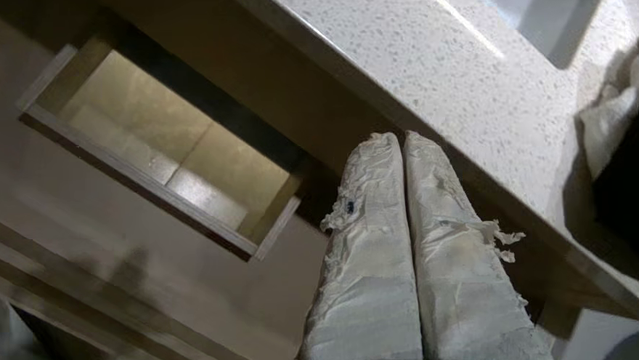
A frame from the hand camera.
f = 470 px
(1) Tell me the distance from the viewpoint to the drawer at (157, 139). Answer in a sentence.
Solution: From the viewpoint of this photo, the drawer at (157, 139) is 40.3 in away.
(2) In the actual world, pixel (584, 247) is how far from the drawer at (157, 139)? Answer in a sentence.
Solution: The straight-line distance between pixel (584, 247) and the drawer at (157, 139) is 33.8 in.
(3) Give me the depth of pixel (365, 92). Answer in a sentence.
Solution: From the lens, pixel (365, 92) is about 14.4 in away.
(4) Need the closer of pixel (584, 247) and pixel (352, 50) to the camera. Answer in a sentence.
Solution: In this photo, of pixel (584, 247) and pixel (352, 50), the one closer to the camera is pixel (352, 50).
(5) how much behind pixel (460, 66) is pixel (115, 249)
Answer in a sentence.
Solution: Compared with pixel (460, 66), pixel (115, 249) is farther from the lens by 15.9 in.
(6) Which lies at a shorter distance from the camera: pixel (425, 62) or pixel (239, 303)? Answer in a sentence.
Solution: Between pixel (425, 62) and pixel (239, 303), the lens is nearest to pixel (425, 62).
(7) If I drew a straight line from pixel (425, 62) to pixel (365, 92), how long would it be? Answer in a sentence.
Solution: The Euclidean distance from pixel (425, 62) to pixel (365, 92) measures 2.0 in.
